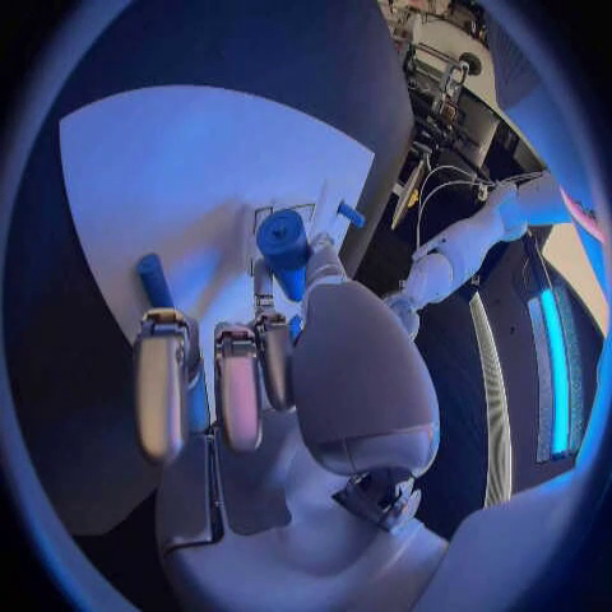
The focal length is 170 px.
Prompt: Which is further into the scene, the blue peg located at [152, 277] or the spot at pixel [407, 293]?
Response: The spot at pixel [407, 293]

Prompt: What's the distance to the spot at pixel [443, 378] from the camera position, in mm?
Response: About 1118 mm

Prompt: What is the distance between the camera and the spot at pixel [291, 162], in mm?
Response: About 137 mm

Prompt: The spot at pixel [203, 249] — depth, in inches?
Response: About 4.5 in

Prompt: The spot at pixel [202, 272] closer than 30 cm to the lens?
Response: Yes

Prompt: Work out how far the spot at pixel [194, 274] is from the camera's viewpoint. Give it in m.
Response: About 0.118 m

